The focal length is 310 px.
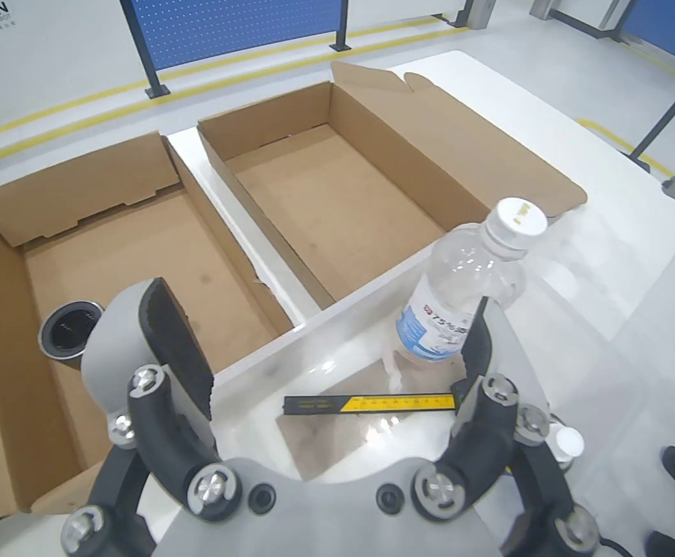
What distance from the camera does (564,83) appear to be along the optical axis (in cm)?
240.9

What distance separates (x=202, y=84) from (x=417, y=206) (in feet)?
7.305

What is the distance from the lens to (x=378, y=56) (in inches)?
93.74

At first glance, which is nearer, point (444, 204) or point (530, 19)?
point (444, 204)

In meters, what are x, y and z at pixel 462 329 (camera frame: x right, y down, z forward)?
(0.091, 0.037, 0.225)

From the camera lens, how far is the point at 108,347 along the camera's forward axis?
0.297 ft

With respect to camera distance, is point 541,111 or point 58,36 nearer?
point 541,111

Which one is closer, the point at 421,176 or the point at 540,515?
the point at 540,515

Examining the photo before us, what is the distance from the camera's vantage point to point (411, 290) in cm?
31.5

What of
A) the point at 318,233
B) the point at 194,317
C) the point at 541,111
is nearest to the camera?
the point at 194,317

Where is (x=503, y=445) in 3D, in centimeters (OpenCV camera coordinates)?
(4.0, 4.0, 7.3)

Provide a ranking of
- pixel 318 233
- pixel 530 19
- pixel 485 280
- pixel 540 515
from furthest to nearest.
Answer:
pixel 530 19 → pixel 318 233 → pixel 485 280 → pixel 540 515

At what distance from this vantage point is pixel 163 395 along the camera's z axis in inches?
3.15

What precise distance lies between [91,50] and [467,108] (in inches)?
86.09

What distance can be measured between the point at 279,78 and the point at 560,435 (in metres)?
2.549

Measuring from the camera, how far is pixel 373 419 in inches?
11.03

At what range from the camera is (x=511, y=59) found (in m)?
2.553

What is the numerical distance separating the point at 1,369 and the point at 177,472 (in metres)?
0.278

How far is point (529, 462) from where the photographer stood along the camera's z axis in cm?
7.7

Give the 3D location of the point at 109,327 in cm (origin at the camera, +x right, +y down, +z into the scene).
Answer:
(-7.4, 1.6, 9.4)

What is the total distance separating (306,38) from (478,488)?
3.013 metres

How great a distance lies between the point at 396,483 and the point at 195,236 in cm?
36.7

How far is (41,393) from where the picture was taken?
239 mm
